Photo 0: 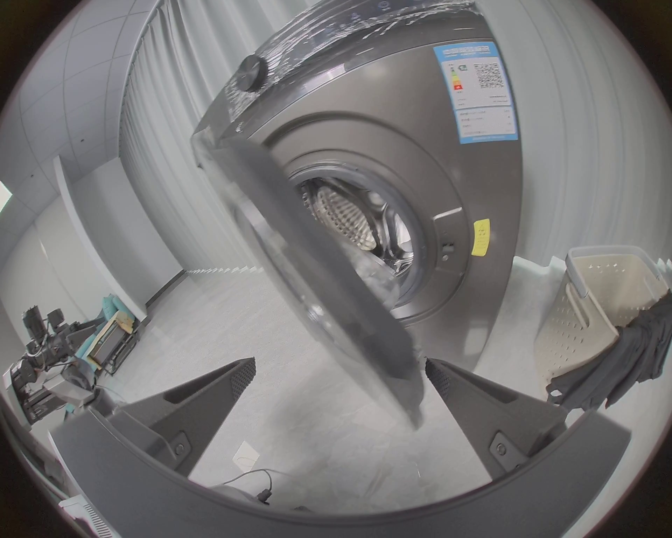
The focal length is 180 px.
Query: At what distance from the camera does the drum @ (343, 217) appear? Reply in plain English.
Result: The camera depth at the drum @ (343, 217) is 0.647 m.
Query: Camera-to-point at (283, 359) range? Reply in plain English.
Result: The depth of the point at (283, 359) is 0.748 m.
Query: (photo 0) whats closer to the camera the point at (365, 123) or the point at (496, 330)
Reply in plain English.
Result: Of the point at (365, 123) and the point at (496, 330), the lower depth value goes to the point at (365, 123).
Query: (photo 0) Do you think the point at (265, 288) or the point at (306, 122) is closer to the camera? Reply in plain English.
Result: Comparing the point at (265, 288) with the point at (306, 122), the nearer to the camera is the point at (306, 122).
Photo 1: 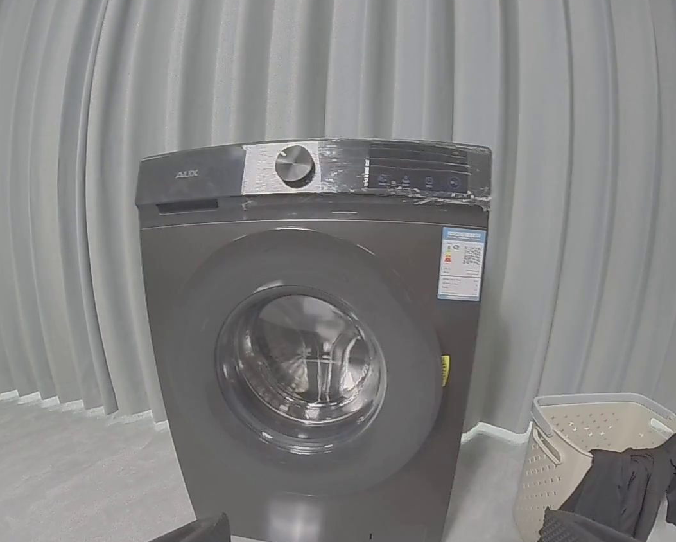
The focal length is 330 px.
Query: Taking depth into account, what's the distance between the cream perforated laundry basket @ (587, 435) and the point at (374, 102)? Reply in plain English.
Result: The direct distance between the cream perforated laundry basket @ (587, 435) and the point at (374, 102) works out to 1.129 m.
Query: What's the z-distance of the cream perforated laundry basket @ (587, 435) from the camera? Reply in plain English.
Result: The cream perforated laundry basket @ (587, 435) is at a depth of 0.652 m.
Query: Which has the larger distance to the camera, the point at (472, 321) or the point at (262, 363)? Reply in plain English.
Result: Out of the point at (472, 321) and the point at (262, 363), the one further from the camera is the point at (262, 363).
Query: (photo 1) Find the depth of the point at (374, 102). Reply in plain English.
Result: Seen from the camera, the point at (374, 102) lies at a depth of 0.998 m.
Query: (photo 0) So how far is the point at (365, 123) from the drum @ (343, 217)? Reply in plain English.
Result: The real-world distance between the point at (365, 123) and the drum @ (343, 217) is approximately 0.466 m.
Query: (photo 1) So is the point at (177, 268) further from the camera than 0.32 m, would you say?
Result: Yep.
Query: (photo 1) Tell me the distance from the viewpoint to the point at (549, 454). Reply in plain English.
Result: The camera sees the point at (549, 454) at a depth of 0.525 m.
